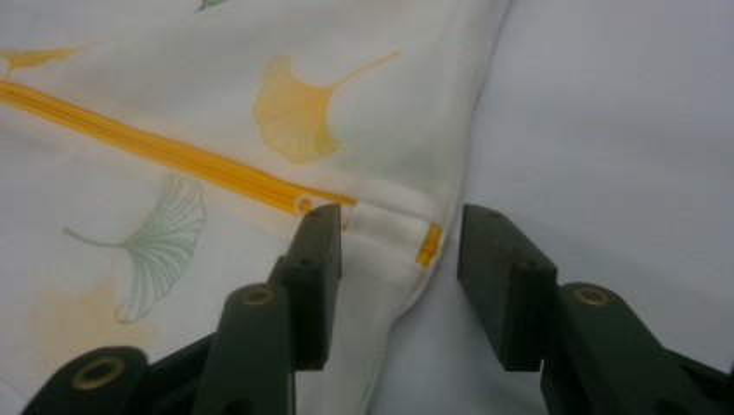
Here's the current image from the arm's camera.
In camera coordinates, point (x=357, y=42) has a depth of 0.16 m.
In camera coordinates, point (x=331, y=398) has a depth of 0.09 m.
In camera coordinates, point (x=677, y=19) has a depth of 0.14 m.
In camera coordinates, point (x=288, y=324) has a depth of 0.06 m.
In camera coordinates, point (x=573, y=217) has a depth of 0.13 m.
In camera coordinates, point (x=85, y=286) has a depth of 0.13 m.
